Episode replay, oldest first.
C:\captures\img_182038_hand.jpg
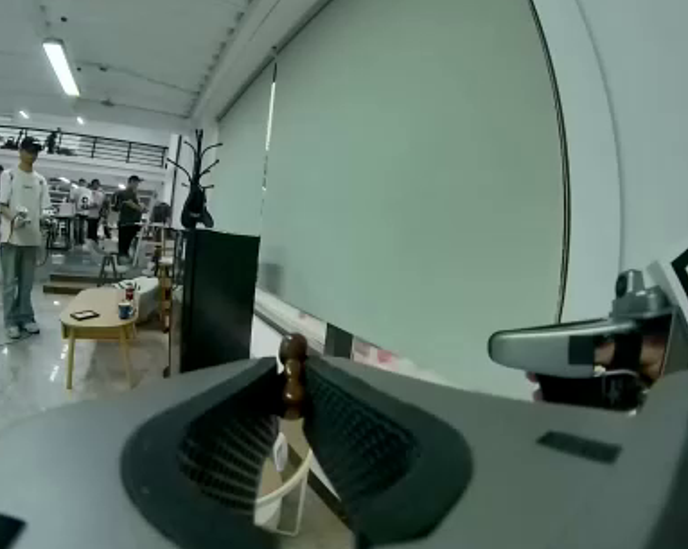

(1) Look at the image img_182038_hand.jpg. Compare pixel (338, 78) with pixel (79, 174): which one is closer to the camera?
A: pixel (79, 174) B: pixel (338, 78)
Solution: B: pixel (338, 78)
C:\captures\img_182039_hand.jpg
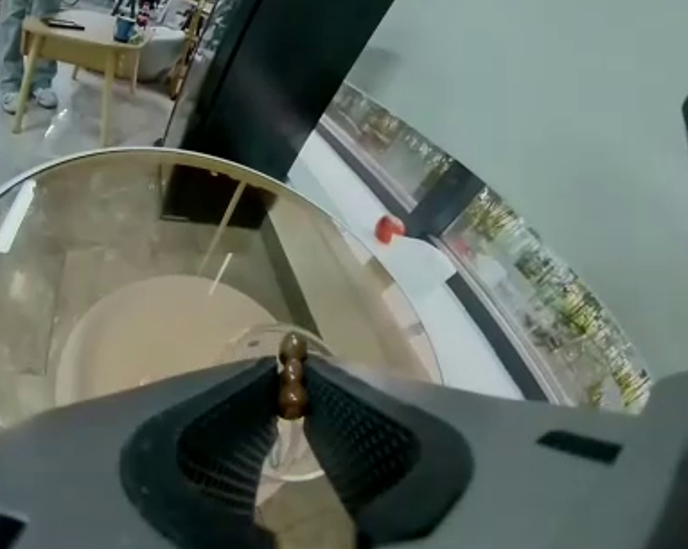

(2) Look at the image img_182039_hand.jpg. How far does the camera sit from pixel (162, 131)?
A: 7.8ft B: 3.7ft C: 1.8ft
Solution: B: 3.7ft
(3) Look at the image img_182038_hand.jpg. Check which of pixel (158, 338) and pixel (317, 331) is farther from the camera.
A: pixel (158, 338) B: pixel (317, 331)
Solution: A: pixel (158, 338)
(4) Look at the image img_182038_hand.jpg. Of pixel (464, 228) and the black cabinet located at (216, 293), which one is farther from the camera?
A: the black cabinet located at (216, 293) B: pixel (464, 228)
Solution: A: the black cabinet located at (216, 293)
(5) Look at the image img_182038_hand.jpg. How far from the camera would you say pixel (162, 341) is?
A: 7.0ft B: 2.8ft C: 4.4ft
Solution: A: 7.0ft
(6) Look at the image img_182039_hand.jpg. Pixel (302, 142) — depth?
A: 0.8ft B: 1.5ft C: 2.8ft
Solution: C: 2.8ft
